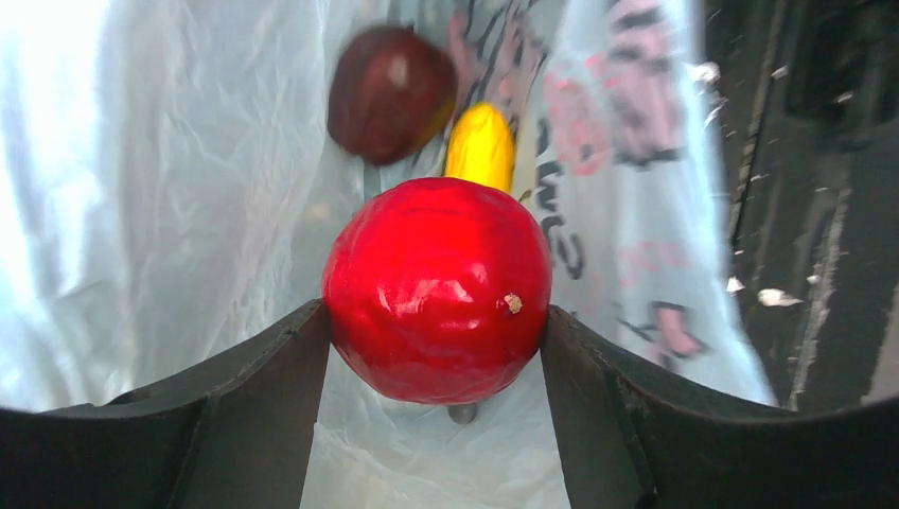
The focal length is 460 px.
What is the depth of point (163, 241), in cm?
33.9
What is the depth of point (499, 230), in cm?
13.2
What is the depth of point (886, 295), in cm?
33.0
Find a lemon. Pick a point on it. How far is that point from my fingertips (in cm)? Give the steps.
Where the fingertips would meet: at (433, 313), depth ≈ 14.9 cm
Lemon: at (481, 147), depth ≈ 26.2 cm
Forward = object depth - fingertip depth = 26.2 - 14.9 = 11.3 cm
Right of the fingertips ≈ 2.6 cm
Down from the fingertips ≈ -8.1 cm
Total distance = sqrt(forward^2 + right^2 + down^2) = sqrt(11.3^2 + 2.6^2 + (-8.1)^2) = 14.1 cm
